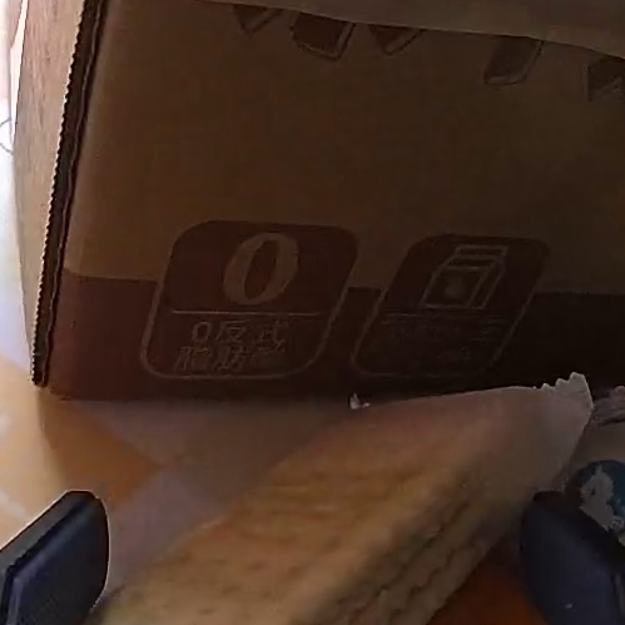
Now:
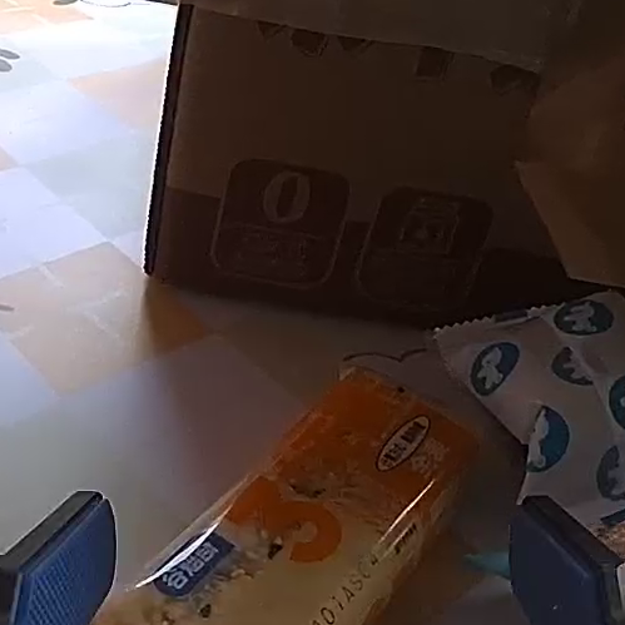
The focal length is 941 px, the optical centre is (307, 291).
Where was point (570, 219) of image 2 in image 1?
out of view
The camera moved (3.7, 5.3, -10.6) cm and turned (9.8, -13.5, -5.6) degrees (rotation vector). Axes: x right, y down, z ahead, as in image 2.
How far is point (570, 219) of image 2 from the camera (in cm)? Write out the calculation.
In image 1: out of view, so can't triangulate
Depth: about 23.3 cm
